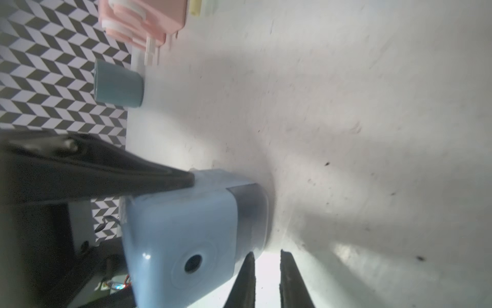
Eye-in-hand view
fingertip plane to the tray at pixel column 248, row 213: 2.0 centimetres
